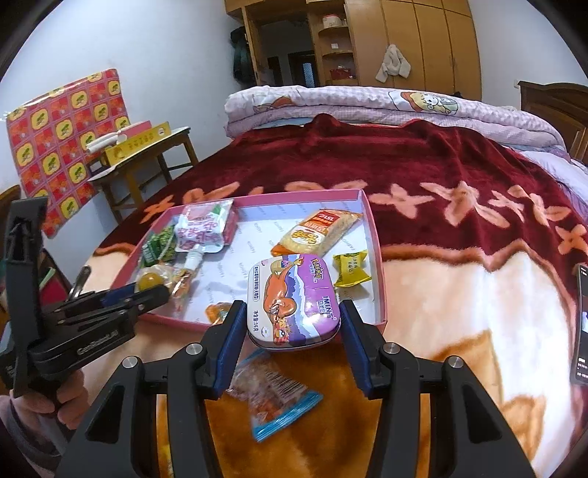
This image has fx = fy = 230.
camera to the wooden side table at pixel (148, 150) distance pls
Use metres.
0.936

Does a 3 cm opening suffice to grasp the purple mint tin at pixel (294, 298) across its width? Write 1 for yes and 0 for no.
0

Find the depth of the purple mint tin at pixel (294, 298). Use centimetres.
11.3

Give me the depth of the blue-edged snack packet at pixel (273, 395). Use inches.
4.7

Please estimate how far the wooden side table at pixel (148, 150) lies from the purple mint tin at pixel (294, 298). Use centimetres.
124.9

